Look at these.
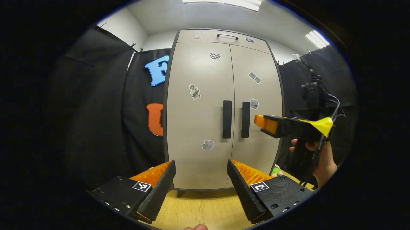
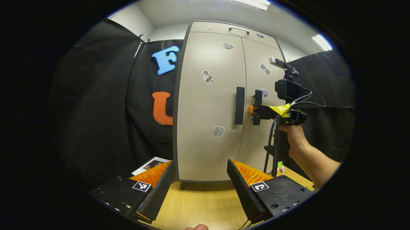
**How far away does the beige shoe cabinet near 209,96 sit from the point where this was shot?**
14.2in

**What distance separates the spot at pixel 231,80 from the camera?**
14.2in

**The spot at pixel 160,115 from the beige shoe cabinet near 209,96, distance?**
21.6in

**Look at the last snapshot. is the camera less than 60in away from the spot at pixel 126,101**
yes

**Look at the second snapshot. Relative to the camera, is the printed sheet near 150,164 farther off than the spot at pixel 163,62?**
no

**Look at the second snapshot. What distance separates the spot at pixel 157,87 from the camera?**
29.7in

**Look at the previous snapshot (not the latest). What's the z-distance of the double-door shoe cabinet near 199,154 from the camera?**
14.7in

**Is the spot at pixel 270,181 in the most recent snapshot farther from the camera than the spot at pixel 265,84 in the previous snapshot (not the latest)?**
no

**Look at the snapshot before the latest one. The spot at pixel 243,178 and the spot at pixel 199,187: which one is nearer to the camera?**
the spot at pixel 243,178

